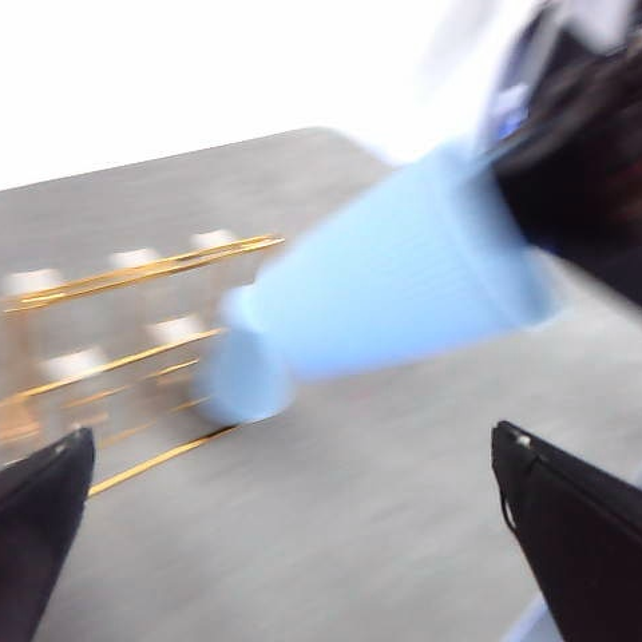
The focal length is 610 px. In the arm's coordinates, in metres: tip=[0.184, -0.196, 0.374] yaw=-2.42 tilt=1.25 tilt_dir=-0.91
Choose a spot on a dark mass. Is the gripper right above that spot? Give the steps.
Dark mass: pixel (614, 147)
Where the gripper would land: below the image
Gap right in the image ≈ 0.125 m
Gap up in the image ≈ 0.147 m
Image right, in the arm's axes = (cos(yaw), sin(yaw)) = (cos(-2.42), sin(-2.42)) = (-0.751, -0.661)
Image up, in the arm's axes = (-sin(yaw), cos(yaw)) = (0.661, -0.751)
Move = gap right × image right + gap up × image up = 0.125 × (-0.751, -0.661) + 0.147 × (0.661, -0.751) = (0.003, -0.193) m
Goal = tip + move = (0.184, -0.196) + (0.003, -0.193) = (0.187, -0.389) m
Length of the move = √(0.003² + (-0.193)²) = 0.193 m
Lined up (within 0.02 m)? 0.193 ≥ 0.02, so no
